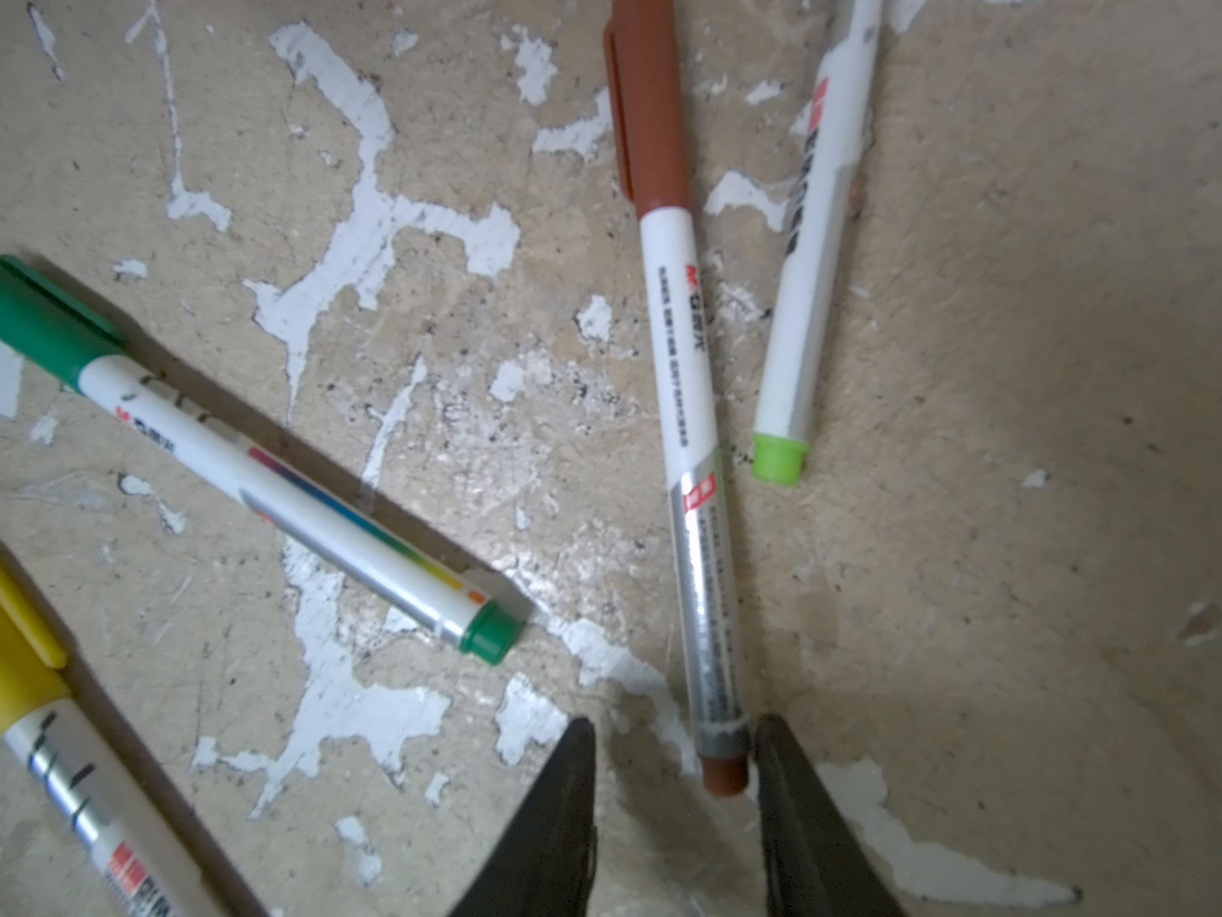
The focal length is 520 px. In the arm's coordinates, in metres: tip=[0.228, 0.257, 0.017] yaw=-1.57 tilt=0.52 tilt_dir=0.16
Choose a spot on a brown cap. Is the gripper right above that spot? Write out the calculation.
Brown cap: pixel (639, 40)
Where the gripper would land: (669, 727)
Error right in the picture ≈ -0.004 m
Error up in the picture ≈ 0.121 m
Picture right, in the arm's axes = (cos(yaw), sin(yaw)) = (cos(-1.57), sin(-1.57)) = (0.001, -1.000)
Picture up, in the arm's axes = (-sin(yaw), cos(yaw)) = (1.000, 0.001)
Move = error right · picture right + error up · picture up = -0.004 · (0.001, -1.000) + 0.121 · (1.000, 0.001) = (0.121, 0.004) m
Target = tip + move = (0.228, 0.257) + (0.121, 0.004) = (0.349, 0.261) m
Length of the move = √(0.121² + 0.004²) = 0.121 m
Lined up (within 0.02 m)? 0.121 ≥ 0.02, so no
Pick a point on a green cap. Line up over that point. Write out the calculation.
Green cap: pixel (777, 453)
Where the gripper would land: (669, 727)
Error right in the picture ≈ 0.021 m
Error up in the picture ≈ 0.050 m
Picture right, in the arm's axes = (cos(yaw), sin(yaw)) = (cos(-1.57), sin(-1.57)) = (0.001, -1.000)
Picture up, in the arm's axes = (-sin(yaw), cos(yaw)) = (1.000, 0.001)
Move = error right · picture right + error up · picture up = 0.021 · (0.001, -1.000) + 0.050 · (1.000, 0.001) = (0.050, -0.021) m
Target = tip + move = (0.228, 0.257) + (0.050, -0.021) = (0.278, 0.236) m
Length of the move = √(0.050² + (-0.021)²) = 0.054 m
Lined up already (within 0.02 m)? 0.054 ≥ 0.02, so no
